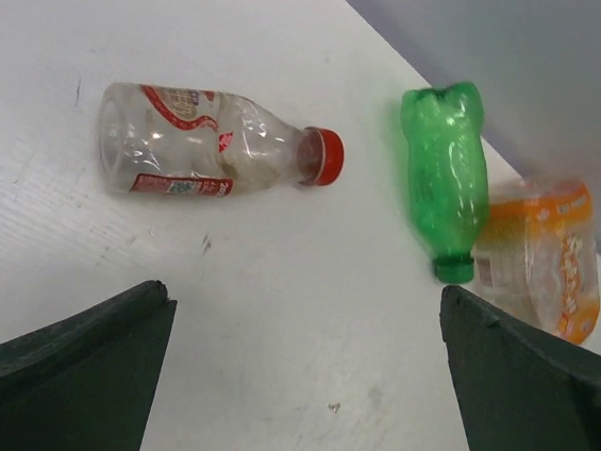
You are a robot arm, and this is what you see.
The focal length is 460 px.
Camera-to-spot at pixel (x=63, y=297) range? No need to be exact. 265 millimetres
Need to know if the spot at pixel (x=262, y=153) is further from the camera than the spot at pixel (x=564, y=324). Answer yes or no. No
Work out how far the spot at pixel (x=361, y=128) is from the camera's viewpoint. No need to be exact. 367 millimetres
the depth at the spot at pixel (x=159, y=114)? No need to be exact. 240 millimetres
Say the depth of the spot at pixel (x=24, y=209). No need to be exact. 260 millimetres
Give me the depth of the spot at pixel (x=132, y=62). No need to be exact. 292 millimetres
